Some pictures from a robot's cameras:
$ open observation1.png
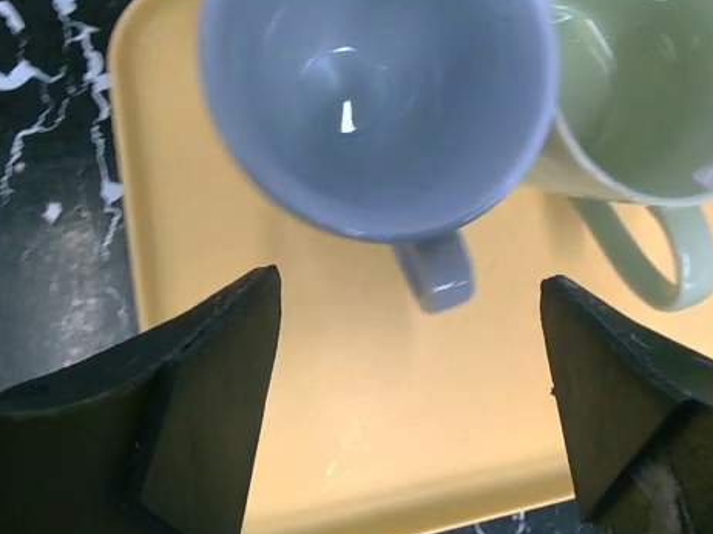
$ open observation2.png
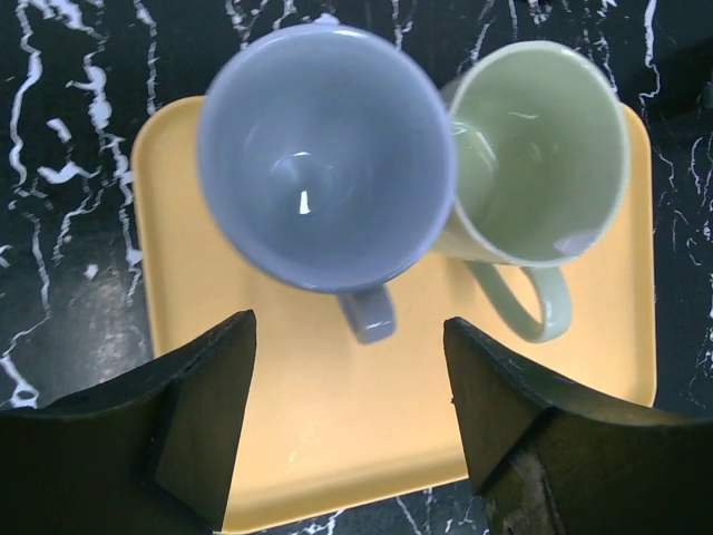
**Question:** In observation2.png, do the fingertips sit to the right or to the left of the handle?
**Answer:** left

